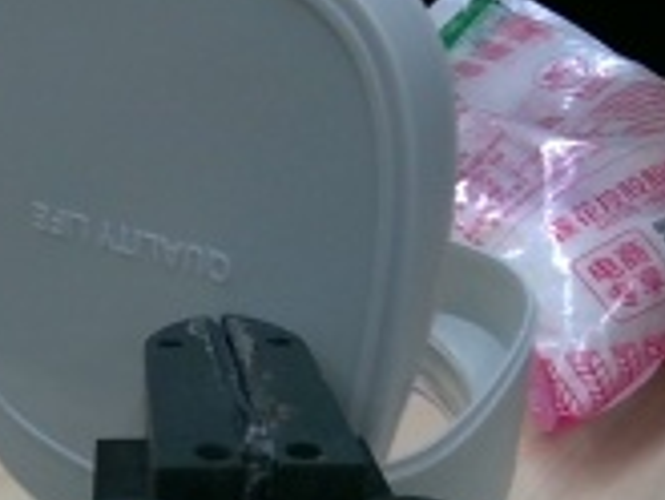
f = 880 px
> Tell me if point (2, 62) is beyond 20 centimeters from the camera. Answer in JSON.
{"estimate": false}
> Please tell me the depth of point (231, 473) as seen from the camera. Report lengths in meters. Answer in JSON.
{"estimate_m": 0.079}
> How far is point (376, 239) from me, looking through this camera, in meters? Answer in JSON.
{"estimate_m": 0.100}
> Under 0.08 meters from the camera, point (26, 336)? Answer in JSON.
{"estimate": false}
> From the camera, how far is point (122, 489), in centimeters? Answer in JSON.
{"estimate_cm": 8.8}
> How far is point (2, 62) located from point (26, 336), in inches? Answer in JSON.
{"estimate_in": 2.0}
